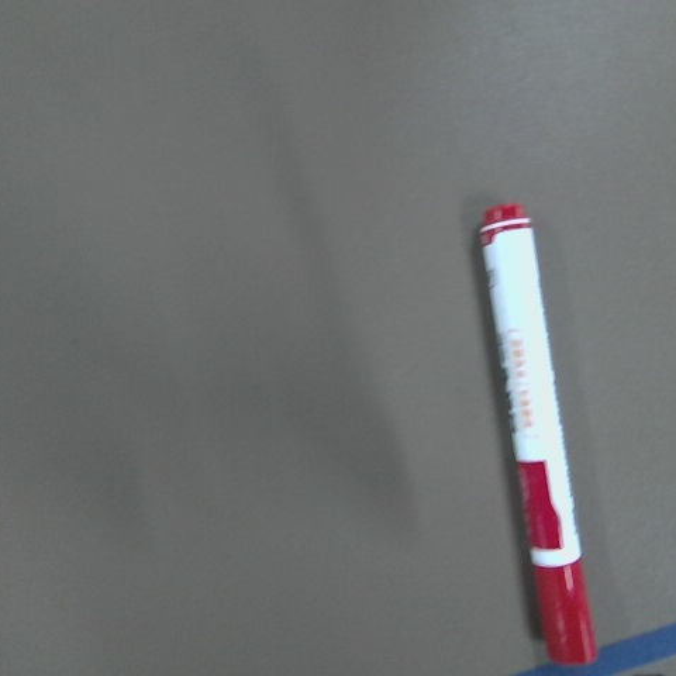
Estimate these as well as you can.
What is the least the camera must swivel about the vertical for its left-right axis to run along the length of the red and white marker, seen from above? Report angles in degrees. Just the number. 82
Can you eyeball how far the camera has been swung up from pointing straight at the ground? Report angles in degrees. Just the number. 4
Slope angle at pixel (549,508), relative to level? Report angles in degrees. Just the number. 11
